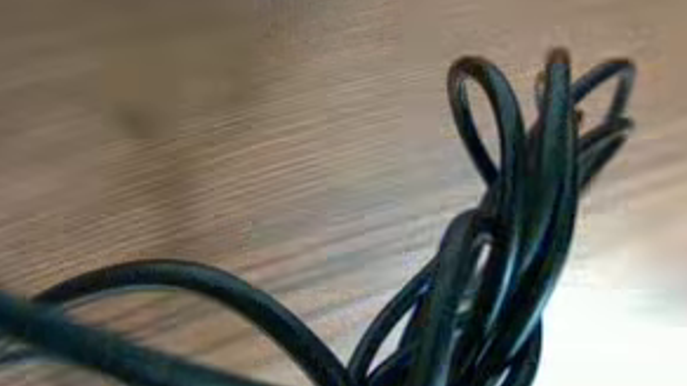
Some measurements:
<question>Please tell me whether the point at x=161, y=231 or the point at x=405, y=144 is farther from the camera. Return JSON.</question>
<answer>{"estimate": "point at x=405, y=144"}</answer>
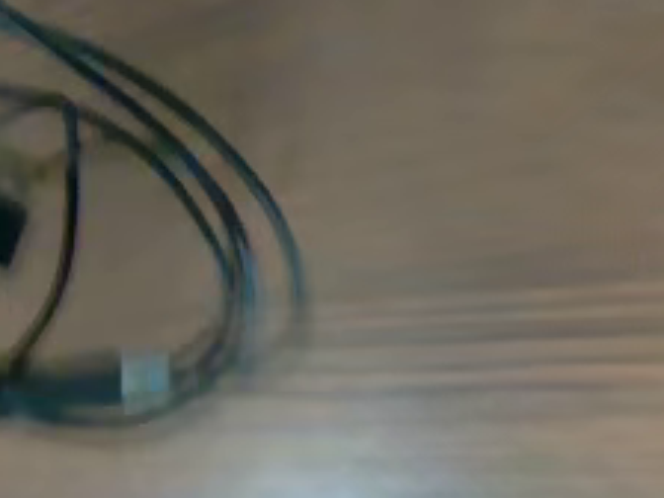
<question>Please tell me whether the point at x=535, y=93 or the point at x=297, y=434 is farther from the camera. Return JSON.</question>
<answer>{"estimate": "point at x=297, y=434"}</answer>
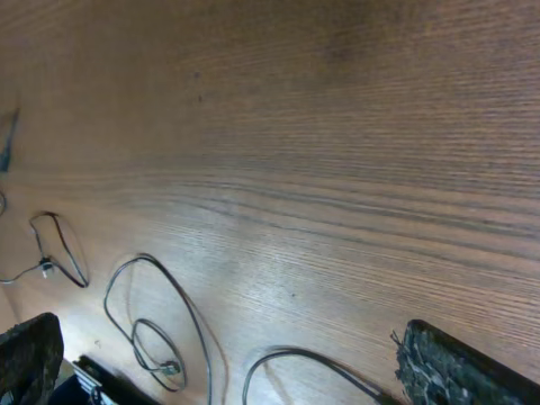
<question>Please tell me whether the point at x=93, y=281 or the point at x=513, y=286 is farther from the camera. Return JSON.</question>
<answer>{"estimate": "point at x=93, y=281"}</answer>
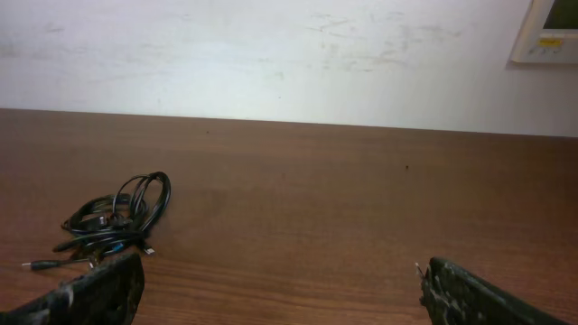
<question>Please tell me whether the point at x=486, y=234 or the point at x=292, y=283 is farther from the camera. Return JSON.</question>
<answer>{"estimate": "point at x=486, y=234"}</answer>
